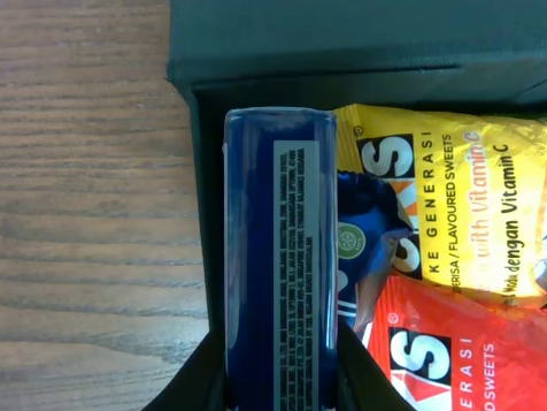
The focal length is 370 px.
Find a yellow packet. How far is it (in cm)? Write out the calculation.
Pixel: (471, 167)
Opposite edges: (466, 294), (472, 115)
Span in pixels = √((472 − 466)² + (294 − 115)²) = 179 px
Physical span ≈ 6.1 cm
Distance = focal length × physical span / span in pixels = 370 × 6.1 / 179 = 12.6 cm
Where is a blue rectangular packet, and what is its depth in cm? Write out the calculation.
Pixel: (279, 138)
Opposite edges: (225, 261), (336, 260)
Span in pixels = √((336 − 225)² + (261 − 260)²) = 111 px
Physical span ≈ 2.1 cm
Distance = focal length × physical span / span in pixels = 370 × 2.1 / 111 = 7.0 cm
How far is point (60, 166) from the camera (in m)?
0.175
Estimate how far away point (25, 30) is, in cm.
17.3
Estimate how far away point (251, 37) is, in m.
0.102
